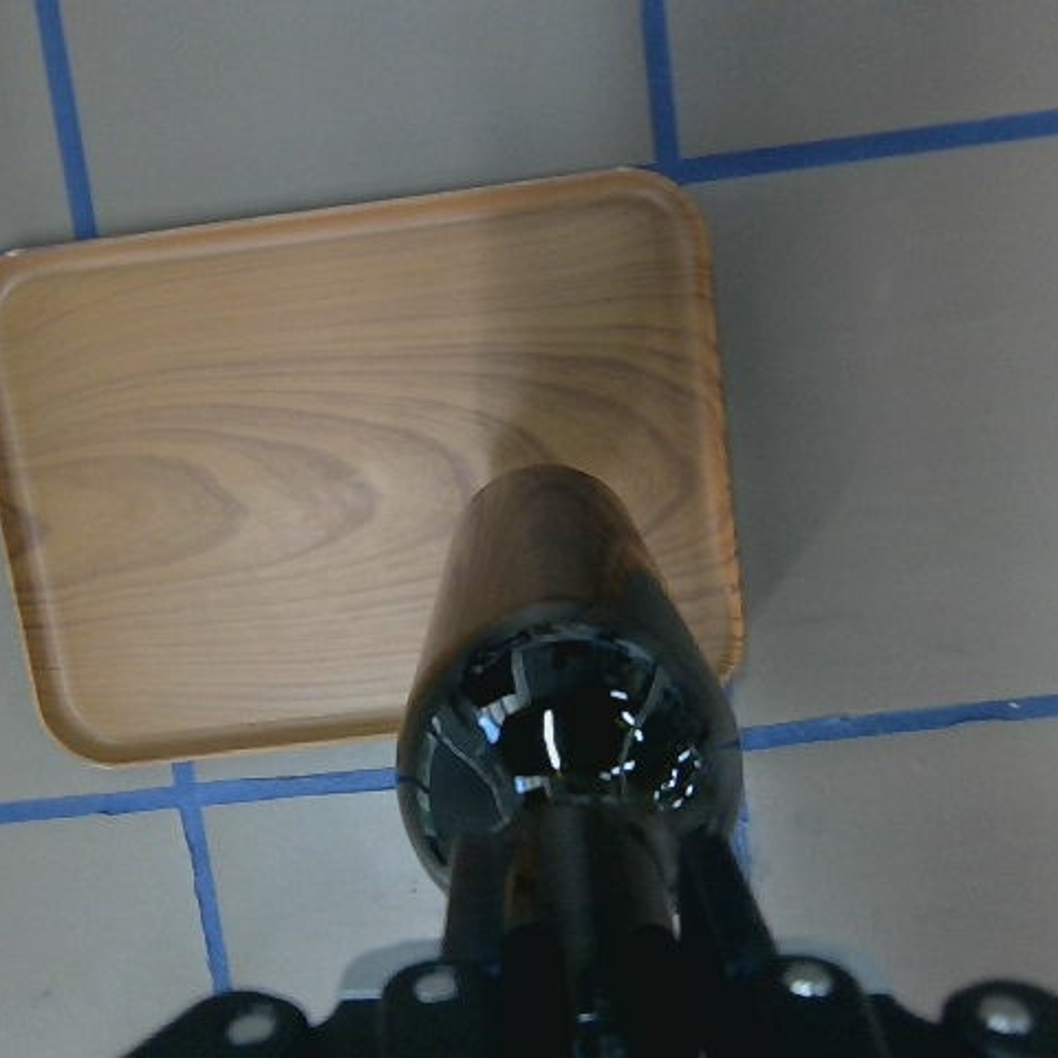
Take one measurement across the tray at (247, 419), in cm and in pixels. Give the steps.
Actual size: about 31.0 cm
Edge pixels: (0, 519), (721, 422)
Apparent size = sqrt((721 - 0)^2 + (519 - 422)^2) = 727 px
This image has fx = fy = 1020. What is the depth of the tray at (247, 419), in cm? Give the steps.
Distance from the camera = focal length * actual size / apparent size = 1020 * 31.0 / 727 = 43.5 cm
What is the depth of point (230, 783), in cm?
46.0
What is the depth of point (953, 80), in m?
0.404
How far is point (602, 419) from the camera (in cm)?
42.5
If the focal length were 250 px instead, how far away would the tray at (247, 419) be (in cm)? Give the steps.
Distance from the camera = focal length * actual size / apparent size = 250 * 31.0 / 727 = 10.7 cm
